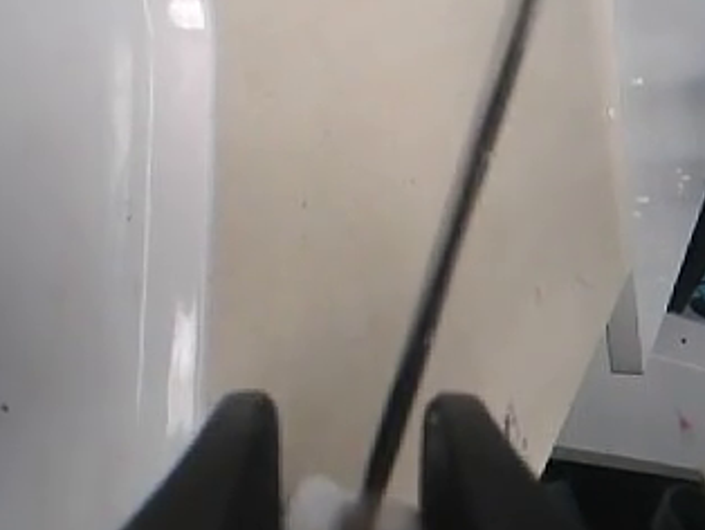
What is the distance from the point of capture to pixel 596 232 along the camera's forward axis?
2.410 feet

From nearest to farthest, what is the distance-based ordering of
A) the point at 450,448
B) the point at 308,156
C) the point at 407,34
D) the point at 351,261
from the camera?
the point at 450,448
the point at 308,156
the point at 351,261
the point at 407,34

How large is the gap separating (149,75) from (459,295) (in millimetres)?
247

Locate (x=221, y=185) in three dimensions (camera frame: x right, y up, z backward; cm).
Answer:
(-3.6, 2.2, -29.9)

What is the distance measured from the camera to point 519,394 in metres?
0.560

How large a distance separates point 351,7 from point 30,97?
178 millimetres

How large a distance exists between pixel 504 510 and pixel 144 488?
179mm

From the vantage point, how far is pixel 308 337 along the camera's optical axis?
13.61 inches

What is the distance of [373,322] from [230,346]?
0.325ft

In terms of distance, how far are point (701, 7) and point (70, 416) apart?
4.003 feet

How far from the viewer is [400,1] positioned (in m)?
0.424

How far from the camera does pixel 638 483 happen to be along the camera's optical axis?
1.802 meters

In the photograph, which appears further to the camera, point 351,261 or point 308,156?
point 351,261

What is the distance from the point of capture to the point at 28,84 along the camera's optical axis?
0.733 feet

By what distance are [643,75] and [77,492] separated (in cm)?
77.2

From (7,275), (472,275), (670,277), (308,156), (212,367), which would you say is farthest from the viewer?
(670,277)

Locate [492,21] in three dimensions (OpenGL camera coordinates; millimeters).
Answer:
(69, 119, -533)

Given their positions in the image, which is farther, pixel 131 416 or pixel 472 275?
pixel 472 275

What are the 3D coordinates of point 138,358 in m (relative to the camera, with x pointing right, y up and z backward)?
(-0.049, -0.021, -0.256)

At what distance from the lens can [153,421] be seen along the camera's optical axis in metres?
0.260

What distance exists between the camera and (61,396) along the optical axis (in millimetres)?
233

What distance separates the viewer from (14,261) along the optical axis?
21.9 centimetres

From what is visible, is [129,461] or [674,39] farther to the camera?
[674,39]
